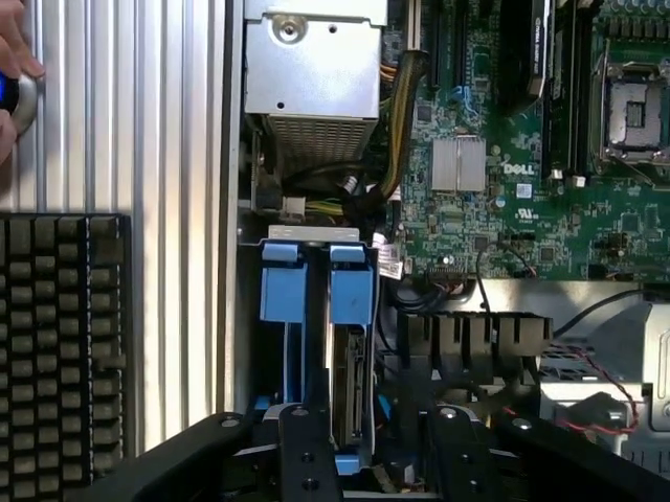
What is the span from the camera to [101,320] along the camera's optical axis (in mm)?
319

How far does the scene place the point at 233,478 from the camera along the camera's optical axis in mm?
94

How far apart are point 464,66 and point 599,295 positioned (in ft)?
0.763

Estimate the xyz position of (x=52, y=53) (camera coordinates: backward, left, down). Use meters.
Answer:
(-0.350, 0.242, -0.174)

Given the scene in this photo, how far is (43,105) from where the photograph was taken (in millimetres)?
350

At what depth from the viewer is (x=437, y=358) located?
27.2cm

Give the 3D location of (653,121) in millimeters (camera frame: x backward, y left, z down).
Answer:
(-351, -275, -115)

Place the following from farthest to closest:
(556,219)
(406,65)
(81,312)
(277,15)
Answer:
(556,219) → (81,312) → (406,65) → (277,15)

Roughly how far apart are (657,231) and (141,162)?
45.4 centimetres

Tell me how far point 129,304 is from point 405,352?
23.0cm

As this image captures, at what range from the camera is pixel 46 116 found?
35.0 cm

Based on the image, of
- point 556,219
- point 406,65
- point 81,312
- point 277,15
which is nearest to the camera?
point 277,15

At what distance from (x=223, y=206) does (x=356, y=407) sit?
0.122 m

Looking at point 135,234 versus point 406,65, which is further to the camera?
point 135,234

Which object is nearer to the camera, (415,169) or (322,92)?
(322,92)

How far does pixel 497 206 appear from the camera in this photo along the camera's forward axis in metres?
0.346

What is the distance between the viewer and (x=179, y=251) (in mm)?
360

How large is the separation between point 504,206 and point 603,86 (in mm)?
132

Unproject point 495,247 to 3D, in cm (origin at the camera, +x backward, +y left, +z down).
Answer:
(-34.8, -13.7, -0.7)

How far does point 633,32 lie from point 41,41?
505mm

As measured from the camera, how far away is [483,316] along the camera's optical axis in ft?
0.910

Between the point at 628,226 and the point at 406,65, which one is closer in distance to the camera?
the point at 406,65

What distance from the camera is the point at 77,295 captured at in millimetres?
320
